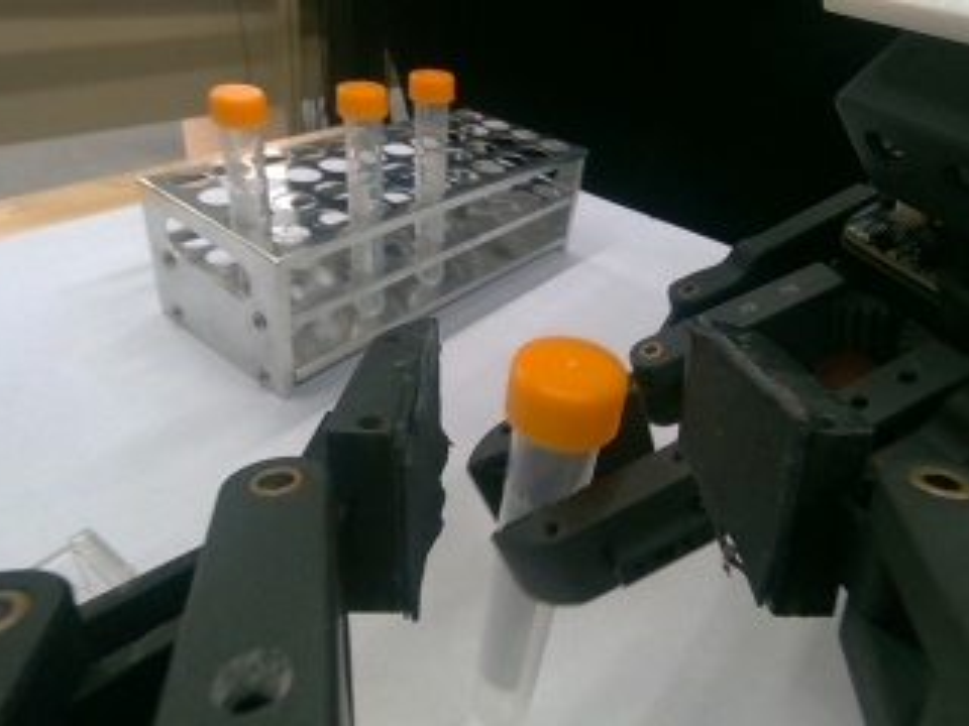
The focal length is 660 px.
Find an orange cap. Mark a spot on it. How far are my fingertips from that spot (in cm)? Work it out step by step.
Where the fingertips would meet: pixel (554, 374), depth ≈ 11.2 cm
Orange cap: pixel (570, 382), depth ≈ 11.3 cm
Ahead = object depth − fingertip depth = 11.3 − 11.2 = 0.1 cm
Right of the fingertips ≈ 0.3 cm
Down from the fingertips ≈ 0.1 cm
Distance = √(ahead² + right² + down²) = √(0.1² + 0.3² + 0.1²) = 0.3 cm
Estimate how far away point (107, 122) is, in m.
1.459
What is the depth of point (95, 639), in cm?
6.5
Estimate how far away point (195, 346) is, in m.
0.328
